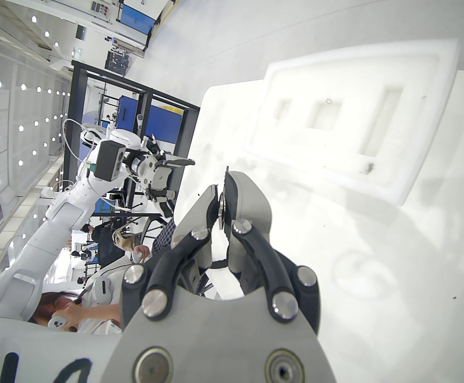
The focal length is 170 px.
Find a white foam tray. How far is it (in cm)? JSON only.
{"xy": [355, 117], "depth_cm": 24.3}
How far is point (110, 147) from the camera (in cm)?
28.4
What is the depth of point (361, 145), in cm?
23.4
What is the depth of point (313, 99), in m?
0.297
